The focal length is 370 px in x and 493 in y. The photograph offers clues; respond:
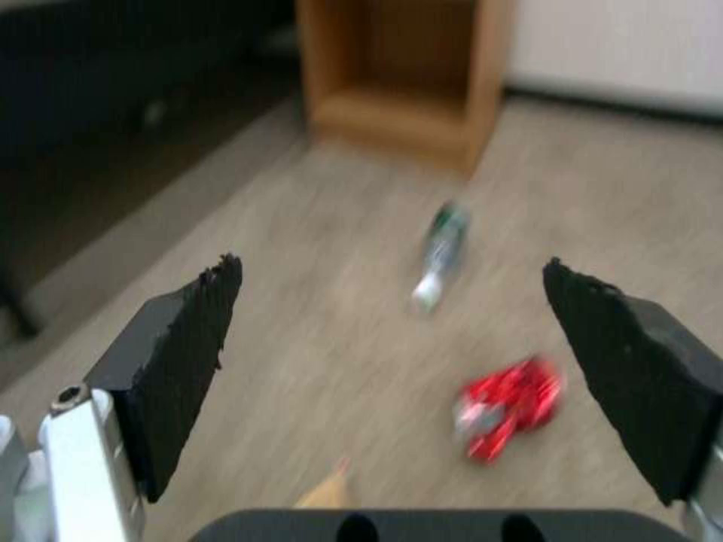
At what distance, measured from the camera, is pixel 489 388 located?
1.321 feet

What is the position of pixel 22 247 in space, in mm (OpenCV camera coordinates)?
(-636, -36, 687)

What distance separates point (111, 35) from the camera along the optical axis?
54.5 centimetres

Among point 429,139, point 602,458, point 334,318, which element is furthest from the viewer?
point 429,139

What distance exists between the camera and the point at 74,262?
64.8 centimetres

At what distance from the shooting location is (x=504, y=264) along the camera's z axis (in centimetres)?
58.0

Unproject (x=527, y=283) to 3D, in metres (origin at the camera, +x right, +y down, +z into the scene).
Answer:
(0.253, 0.012, 0.553)

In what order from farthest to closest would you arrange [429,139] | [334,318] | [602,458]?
[429,139], [334,318], [602,458]

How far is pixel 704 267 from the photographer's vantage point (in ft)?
1.800

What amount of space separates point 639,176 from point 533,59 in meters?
0.354

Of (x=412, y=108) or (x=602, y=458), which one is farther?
(x=412, y=108)

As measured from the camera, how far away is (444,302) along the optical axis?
0.542m

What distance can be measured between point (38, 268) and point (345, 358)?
22.69 inches

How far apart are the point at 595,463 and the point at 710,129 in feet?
2.483

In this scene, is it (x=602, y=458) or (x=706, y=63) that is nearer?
(x=602, y=458)

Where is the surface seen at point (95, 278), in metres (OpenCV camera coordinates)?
(-0.447, 0.008, 0.614)

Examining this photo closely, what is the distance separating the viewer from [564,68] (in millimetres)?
891

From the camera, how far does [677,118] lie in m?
0.826

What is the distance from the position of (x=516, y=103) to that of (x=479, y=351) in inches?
25.98

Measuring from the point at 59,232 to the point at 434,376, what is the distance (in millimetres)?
742

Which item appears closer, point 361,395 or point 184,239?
point 361,395

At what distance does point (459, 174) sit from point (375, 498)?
0.532m

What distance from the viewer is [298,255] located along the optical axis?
623 millimetres
